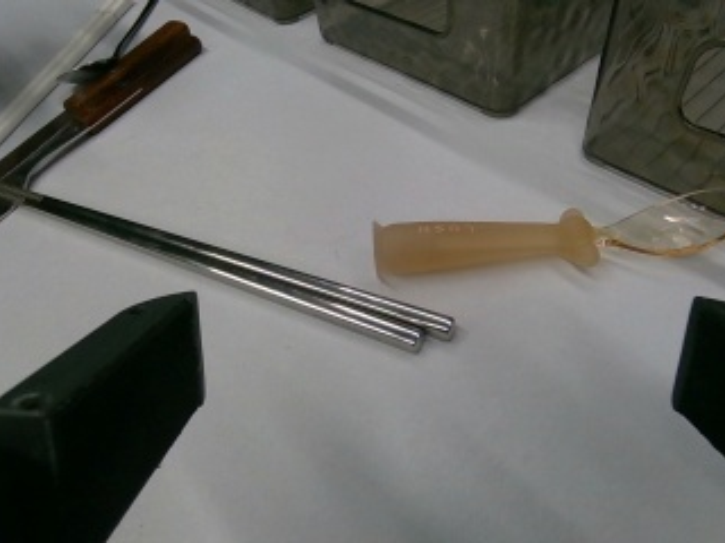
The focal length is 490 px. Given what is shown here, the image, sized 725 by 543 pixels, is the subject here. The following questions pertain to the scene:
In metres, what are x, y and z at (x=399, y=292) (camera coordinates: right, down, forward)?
(0.014, 0.008, 0.178)

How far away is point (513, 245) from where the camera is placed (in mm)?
174

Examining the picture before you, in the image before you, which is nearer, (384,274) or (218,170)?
(384,274)

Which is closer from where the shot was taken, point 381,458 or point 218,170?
point 381,458

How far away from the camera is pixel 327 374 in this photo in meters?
0.161

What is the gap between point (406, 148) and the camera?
231mm

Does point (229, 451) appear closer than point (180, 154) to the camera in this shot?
Yes

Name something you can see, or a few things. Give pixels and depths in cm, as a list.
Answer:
- amber plastic spoon [497, 243]: 17.4 cm

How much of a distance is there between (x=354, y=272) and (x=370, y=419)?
59mm

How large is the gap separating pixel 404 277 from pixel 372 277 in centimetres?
1.2

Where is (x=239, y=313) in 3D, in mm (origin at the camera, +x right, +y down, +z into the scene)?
(-45, 15, 182)

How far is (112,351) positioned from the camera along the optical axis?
0.068m

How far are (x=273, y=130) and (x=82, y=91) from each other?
4.70 inches

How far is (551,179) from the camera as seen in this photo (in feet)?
0.671

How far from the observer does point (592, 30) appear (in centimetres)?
24.4

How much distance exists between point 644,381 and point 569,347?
0.076ft

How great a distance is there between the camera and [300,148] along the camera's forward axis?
0.795ft

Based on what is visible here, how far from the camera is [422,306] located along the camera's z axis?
0.569ft
